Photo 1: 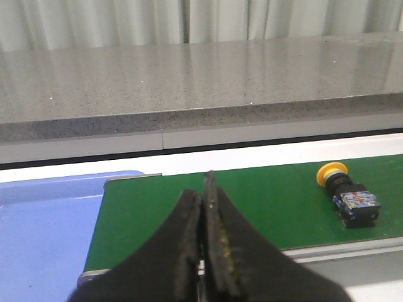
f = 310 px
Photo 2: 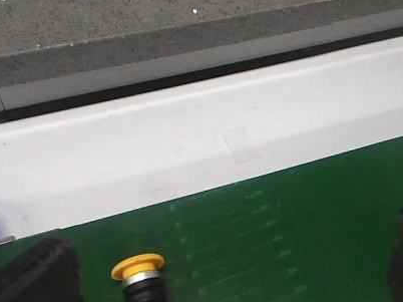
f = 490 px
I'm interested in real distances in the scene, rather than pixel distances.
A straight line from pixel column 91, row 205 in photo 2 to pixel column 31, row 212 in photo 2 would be 5 cm long.
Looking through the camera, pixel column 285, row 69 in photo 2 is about 60 cm away.
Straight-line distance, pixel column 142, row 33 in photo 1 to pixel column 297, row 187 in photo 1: 85 cm.
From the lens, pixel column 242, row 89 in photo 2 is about 58 cm away.
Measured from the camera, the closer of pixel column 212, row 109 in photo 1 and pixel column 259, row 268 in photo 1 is pixel column 259, row 268 in photo 1.
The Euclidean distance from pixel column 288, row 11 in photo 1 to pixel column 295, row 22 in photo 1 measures 6 cm.
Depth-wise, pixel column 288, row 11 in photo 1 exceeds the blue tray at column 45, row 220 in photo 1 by 66 cm.
